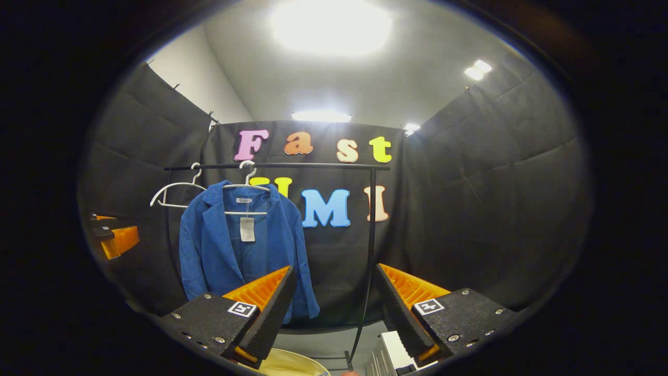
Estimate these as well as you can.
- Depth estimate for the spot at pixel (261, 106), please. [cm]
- 247.3 cm
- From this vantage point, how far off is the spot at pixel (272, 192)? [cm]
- 52.0 cm
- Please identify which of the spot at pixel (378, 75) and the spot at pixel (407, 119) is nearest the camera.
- the spot at pixel (378, 75)
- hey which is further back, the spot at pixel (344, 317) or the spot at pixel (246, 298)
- the spot at pixel (344, 317)
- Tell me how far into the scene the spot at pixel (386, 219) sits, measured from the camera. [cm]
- 117.4 cm
